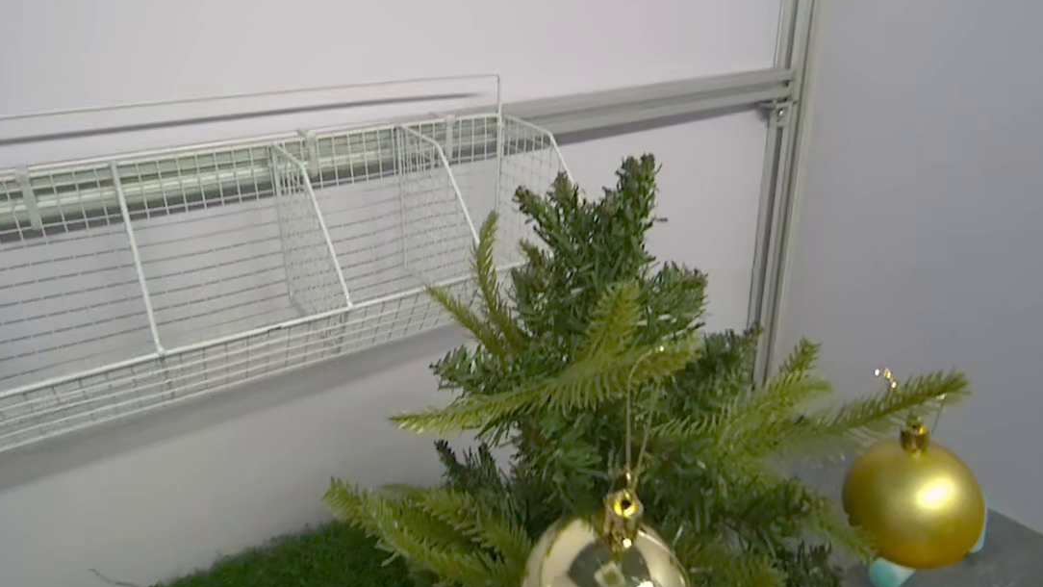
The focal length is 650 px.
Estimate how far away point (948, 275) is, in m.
0.722
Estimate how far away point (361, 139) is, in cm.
55.9
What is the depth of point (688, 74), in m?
0.750
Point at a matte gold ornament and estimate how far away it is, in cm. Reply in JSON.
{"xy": [911, 488], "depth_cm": 29.4}
